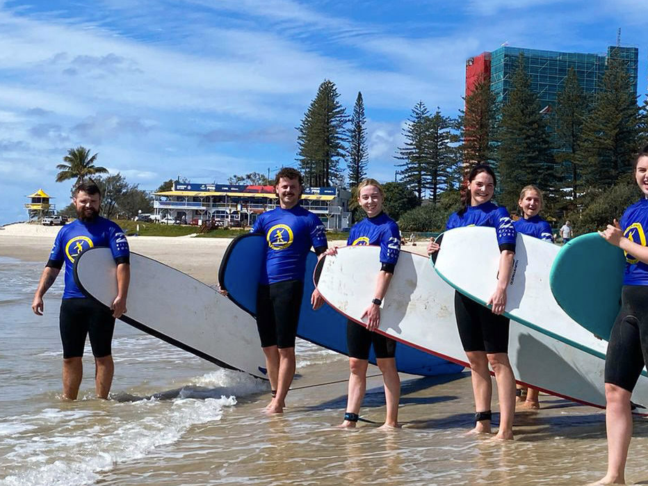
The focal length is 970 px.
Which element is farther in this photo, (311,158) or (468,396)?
(311,158)

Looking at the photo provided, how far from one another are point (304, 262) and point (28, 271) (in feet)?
91.4

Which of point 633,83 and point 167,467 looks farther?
point 633,83

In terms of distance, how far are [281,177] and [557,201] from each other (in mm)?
51098

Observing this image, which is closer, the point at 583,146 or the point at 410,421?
the point at 410,421

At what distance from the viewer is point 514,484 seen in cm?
421

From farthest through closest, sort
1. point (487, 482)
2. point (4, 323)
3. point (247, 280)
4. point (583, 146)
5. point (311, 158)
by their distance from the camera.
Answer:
point (311, 158) > point (583, 146) > point (4, 323) > point (247, 280) > point (487, 482)

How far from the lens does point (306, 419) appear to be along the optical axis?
622 centimetres

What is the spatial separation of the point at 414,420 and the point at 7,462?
2397 millimetres

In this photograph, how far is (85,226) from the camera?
6.95m

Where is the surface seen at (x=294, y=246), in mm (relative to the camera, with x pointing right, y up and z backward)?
(-173, -24, -6066)

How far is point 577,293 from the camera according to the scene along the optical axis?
4363 mm

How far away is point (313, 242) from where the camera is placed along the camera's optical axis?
611 cm

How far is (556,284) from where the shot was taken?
432 centimetres

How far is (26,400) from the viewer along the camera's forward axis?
7260 millimetres

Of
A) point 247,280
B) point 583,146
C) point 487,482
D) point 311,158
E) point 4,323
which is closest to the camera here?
point 487,482

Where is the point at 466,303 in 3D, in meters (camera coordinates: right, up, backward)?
(0.81, -0.34, -5.48)

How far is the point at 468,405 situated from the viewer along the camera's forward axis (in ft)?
22.2

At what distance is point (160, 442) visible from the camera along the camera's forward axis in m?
5.58

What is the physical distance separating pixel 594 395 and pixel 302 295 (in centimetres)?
193

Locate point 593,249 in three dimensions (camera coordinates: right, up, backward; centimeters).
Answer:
(124, -3, -436)

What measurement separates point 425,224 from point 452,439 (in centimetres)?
5407

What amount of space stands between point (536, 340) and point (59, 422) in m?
3.02
